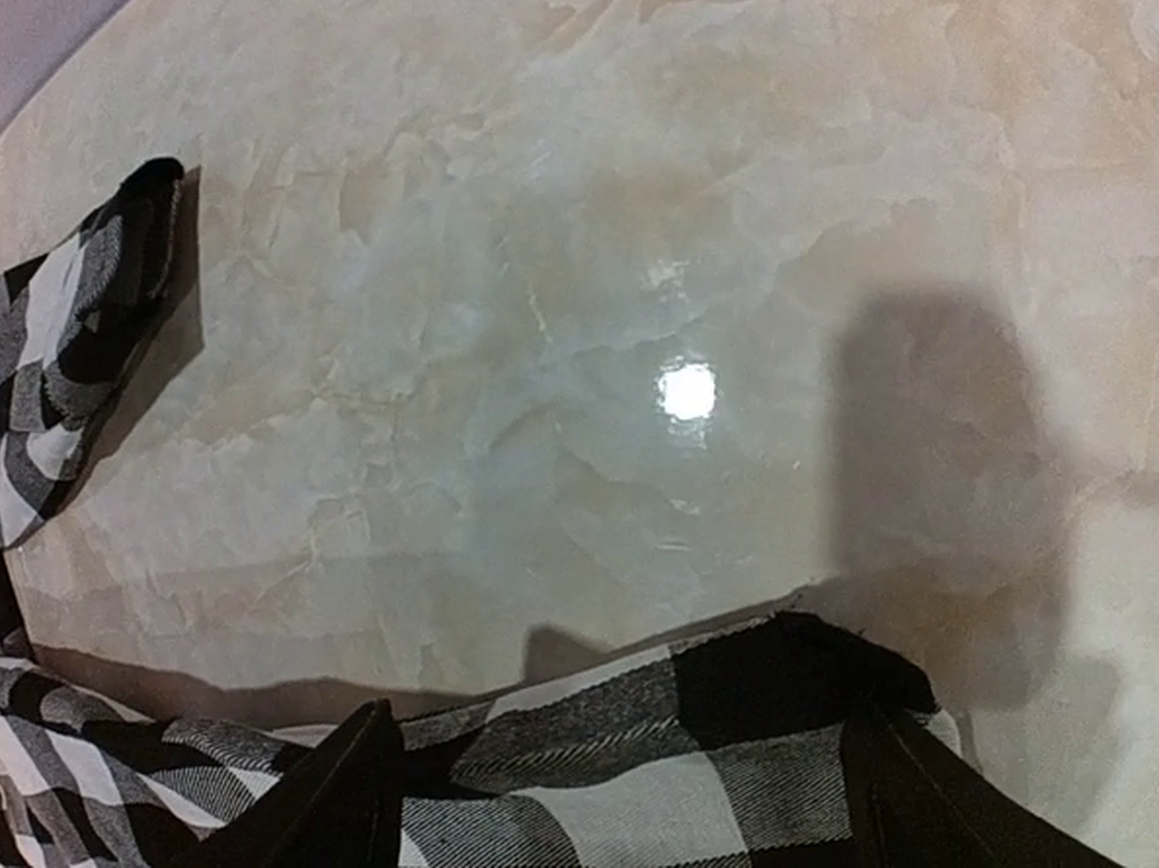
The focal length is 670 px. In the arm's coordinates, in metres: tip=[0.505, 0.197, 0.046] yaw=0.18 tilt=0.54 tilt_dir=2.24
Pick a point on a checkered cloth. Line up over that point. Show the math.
Checkered cloth: at (73, 311)
Where the gripper would land: (645, 705)
Offset right in the picture: about -0.156 m
Offset up in the picture: about 0.081 m
Picture right, in the arm's axes = (cos(yaw), sin(yaw)) = (cos(0.18), sin(0.18)) = (0.984, 0.179)
Picture up, in the arm's axes = (-sin(yaw), cos(yaw)) = (-0.179, 0.984)
Move = offset right * picture right + offset up * picture up = -0.156 * (0.984, 0.179) + 0.081 * (-0.179, 0.984) = (-0.168, 0.052) m
Target = tip + move = (0.505, 0.197) + (-0.168, 0.052) = (0.337, 0.249) m
Distance to move = sqrt((-0.168)^2 + 0.052^2) = 0.176 m
Already lined up (within 0.02 m)? 0.176 >= 0.02, so no
